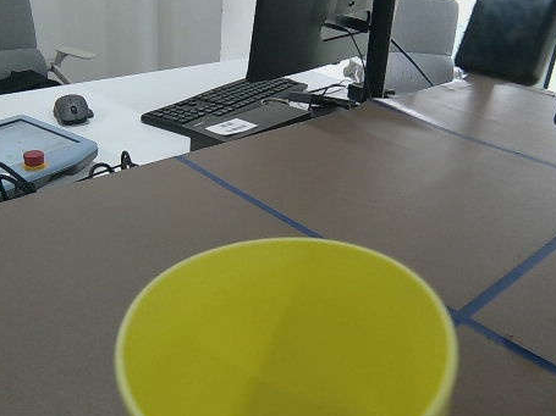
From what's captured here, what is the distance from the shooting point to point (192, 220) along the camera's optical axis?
0.574 metres

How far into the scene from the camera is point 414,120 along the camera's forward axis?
91.1cm

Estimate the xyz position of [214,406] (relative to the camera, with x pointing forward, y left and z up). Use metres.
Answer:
(0.156, 0.017, -0.054)

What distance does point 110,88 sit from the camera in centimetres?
128.6

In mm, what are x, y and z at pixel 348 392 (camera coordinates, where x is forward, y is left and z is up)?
(157, -19, -50)

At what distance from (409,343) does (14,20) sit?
2255 mm

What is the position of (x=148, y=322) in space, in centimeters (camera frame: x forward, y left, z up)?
(13.7, 3.1, -2.8)

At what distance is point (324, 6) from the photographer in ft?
3.273

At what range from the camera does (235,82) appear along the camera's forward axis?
4.420ft

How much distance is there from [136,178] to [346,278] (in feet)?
1.742

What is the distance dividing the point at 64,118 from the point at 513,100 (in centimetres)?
84.0

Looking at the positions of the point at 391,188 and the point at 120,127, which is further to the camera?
the point at 120,127

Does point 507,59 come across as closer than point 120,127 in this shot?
Yes

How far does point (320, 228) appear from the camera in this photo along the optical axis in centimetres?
58.0

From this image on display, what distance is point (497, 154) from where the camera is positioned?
802 mm

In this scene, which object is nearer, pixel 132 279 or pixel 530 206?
pixel 132 279

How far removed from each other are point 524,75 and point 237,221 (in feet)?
1.453

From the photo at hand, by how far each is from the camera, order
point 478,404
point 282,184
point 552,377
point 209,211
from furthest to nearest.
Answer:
point 282,184 → point 209,211 → point 552,377 → point 478,404

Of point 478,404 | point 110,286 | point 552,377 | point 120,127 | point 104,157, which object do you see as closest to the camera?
point 478,404

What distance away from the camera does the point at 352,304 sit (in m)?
0.151

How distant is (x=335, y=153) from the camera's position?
76.2cm

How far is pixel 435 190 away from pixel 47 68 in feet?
6.198

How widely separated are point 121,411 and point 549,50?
31.5 cm
